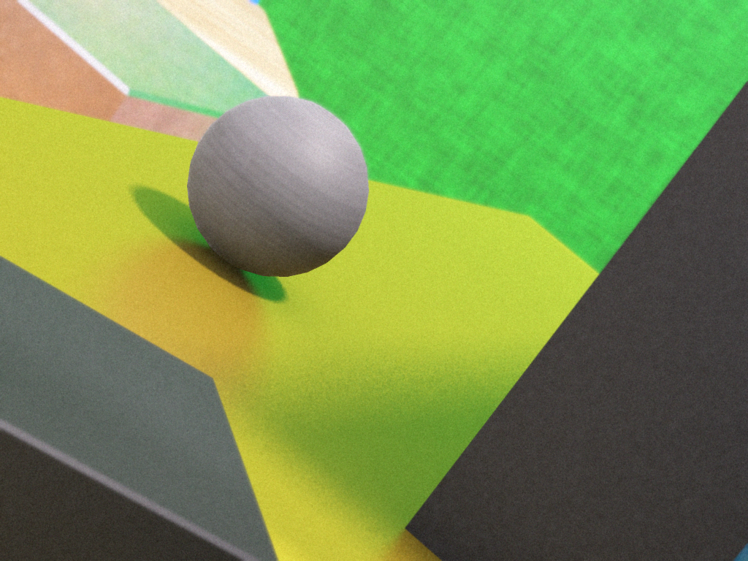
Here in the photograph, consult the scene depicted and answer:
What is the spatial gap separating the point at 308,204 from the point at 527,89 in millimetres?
3062

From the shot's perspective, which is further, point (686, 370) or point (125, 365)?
point (686, 370)

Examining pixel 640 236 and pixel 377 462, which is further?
pixel 377 462

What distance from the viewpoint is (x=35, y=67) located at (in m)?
1.766

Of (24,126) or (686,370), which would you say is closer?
(686,370)

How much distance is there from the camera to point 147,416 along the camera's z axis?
363 millimetres

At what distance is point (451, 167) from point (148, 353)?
127.47 inches

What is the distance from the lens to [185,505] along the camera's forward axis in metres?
0.340

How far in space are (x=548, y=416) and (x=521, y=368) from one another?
0.209m

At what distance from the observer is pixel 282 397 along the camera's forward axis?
0.506 meters

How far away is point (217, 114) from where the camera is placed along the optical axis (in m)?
1.872

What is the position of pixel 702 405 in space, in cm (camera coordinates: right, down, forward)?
(6.3, 2.4, 46.1)

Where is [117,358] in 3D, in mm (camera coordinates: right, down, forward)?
(-40, 12, 377)

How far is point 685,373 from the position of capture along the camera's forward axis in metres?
0.463

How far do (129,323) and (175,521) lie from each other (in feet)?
0.496

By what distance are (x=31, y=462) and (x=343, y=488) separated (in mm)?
159

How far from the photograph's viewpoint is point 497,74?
11.743 feet

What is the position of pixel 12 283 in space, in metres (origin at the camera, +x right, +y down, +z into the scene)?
(-0.056, 0.000, 0.376)

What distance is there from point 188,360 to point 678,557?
4.13 inches

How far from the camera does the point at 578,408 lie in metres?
0.470

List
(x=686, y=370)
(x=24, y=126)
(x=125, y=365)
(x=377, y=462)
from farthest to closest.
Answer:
(x=24, y=126), (x=377, y=462), (x=686, y=370), (x=125, y=365)

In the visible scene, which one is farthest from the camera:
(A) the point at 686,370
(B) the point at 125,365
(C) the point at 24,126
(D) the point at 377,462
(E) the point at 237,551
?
(C) the point at 24,126

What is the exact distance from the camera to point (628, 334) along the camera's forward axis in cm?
46.7
